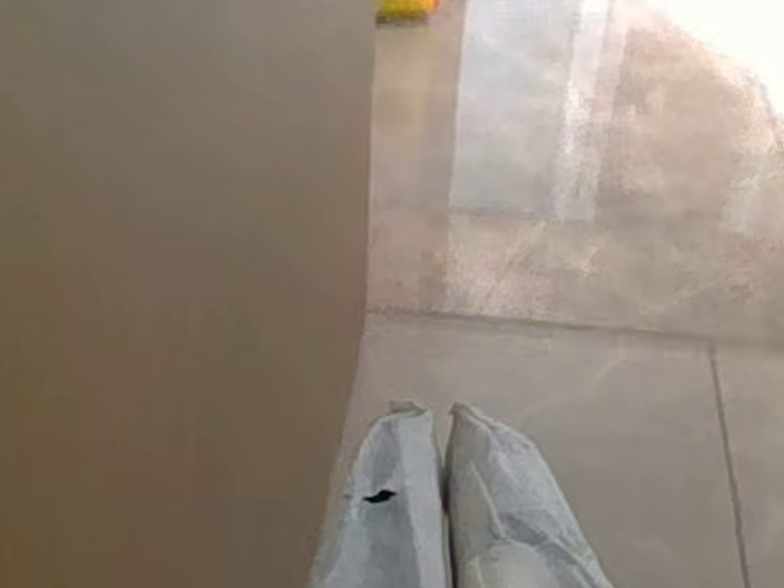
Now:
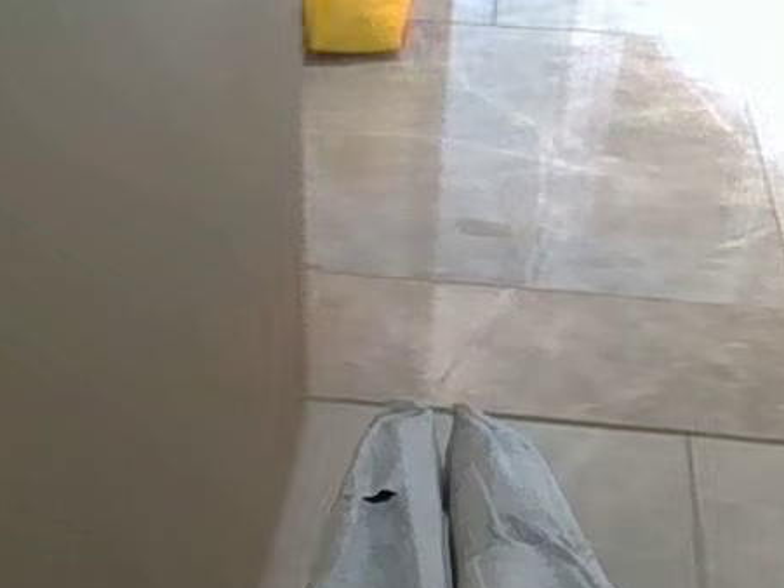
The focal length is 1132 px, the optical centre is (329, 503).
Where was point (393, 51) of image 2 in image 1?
[426, 13]
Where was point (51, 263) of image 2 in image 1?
[258, 81]
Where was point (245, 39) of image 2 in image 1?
out of view
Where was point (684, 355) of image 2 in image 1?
[705, 277]
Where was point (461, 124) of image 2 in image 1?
[490, 78]
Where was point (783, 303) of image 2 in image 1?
out of view
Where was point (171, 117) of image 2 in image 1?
out of view
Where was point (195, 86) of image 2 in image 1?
out of view
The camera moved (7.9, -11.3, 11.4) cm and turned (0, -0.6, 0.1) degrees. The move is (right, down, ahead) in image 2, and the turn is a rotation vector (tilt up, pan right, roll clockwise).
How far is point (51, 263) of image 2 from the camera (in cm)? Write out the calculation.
Same point in image 1: (258, 81)
Lens distortion: small
Corrected for the turn = (258, 81) rotated by (0, 0.6, -0.1) degrees = (269, 81)
Parallax in x = 269 − 51 = 218 px
Pixels from centre = 269 − 329 = -60 px
Depth = (focal length × move right − pixels from centre × move ahead) ÷ parallax = (1132 × 7.9 − (-60) × 11.4) ÷ 218 = (8942.8 − (-684)) ÷ 218 = 9626.8 ÷ 218 = 44.2 cm
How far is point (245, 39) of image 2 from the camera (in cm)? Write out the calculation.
Same point in image 1: out of view, so can't triangulate
Depth ≈ 76.0 cm
